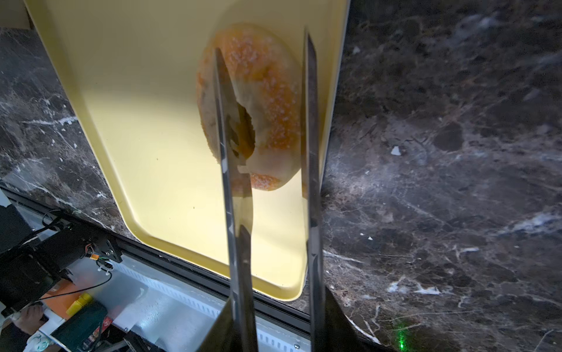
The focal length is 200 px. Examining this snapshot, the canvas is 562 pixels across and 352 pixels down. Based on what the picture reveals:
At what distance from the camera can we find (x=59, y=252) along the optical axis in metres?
0.367

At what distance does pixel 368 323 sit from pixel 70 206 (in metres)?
0.544

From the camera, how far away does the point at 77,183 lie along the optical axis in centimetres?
33.0

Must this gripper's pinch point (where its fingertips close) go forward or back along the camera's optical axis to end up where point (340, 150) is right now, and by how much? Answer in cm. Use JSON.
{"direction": "forward", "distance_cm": 5.4}

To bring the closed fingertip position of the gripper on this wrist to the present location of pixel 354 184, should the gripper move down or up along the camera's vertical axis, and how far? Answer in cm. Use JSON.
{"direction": "up", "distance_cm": 4.8}

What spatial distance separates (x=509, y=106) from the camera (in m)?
0.105

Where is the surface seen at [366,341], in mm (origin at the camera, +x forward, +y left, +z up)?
(253, -113, -193)

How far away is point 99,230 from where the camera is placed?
386 mm

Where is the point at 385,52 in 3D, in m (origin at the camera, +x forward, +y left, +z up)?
(0.113, -0.062, 0.069)

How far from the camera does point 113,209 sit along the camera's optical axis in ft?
1.077

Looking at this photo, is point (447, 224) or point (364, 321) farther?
point (364, 321)

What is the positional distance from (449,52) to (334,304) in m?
0.131

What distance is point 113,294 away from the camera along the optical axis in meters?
0.555

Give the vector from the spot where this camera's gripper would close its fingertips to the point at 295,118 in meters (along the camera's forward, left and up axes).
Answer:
(0.015, -0.009, 0.083)

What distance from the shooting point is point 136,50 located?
6.39 inches

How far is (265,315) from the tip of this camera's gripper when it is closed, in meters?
0.259

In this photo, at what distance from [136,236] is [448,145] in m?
0.375

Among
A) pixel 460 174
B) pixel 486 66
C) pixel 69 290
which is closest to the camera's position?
pixel 486 66

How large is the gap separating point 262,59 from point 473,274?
0.707ft

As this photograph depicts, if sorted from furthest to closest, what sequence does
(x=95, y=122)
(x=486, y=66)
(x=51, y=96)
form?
(x=51, y=96)
(x=95, y=122)
(x=486, y=66)

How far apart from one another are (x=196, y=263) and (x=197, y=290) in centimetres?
11.7

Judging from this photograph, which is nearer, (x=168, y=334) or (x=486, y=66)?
(x=486, y=66)

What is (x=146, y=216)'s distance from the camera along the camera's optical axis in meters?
0.279

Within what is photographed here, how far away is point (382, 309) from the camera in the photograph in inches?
8.30

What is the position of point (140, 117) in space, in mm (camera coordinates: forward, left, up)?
(196, 137, 59)

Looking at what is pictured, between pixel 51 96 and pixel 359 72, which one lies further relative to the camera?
pixel 51 96

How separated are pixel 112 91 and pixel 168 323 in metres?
0.533
